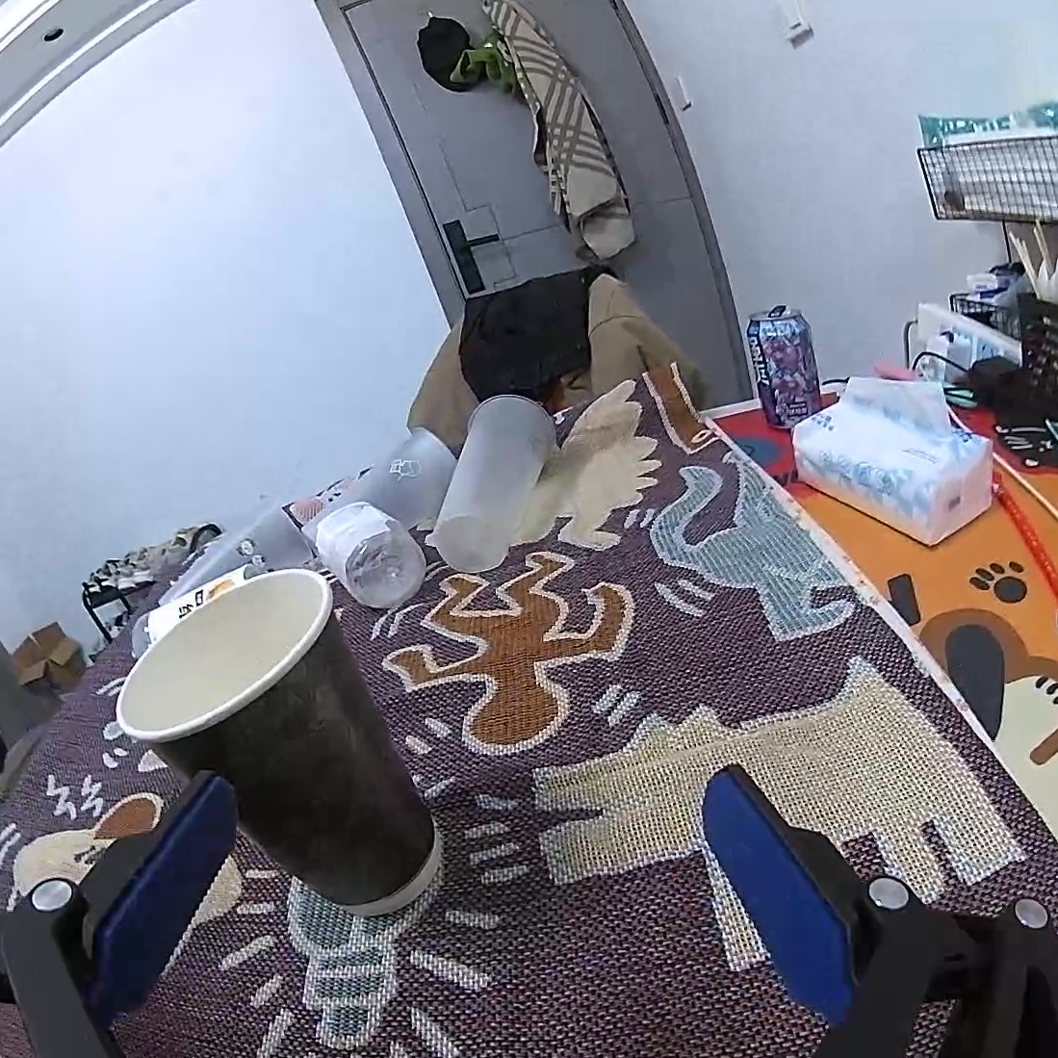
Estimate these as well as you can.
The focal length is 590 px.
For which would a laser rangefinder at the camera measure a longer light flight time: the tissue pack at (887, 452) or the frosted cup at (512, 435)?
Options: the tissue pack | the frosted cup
the frosted cup

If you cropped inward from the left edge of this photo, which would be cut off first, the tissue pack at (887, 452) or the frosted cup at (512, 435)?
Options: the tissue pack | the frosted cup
the frosted cup

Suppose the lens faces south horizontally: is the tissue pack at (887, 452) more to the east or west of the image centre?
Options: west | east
west

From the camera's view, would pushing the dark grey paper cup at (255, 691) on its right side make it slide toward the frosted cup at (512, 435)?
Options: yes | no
no

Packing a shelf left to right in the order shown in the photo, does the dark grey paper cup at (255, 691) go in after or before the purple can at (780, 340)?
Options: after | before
before

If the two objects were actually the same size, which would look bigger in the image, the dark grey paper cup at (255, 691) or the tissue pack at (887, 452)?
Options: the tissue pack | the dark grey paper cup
the dark grey paper cup

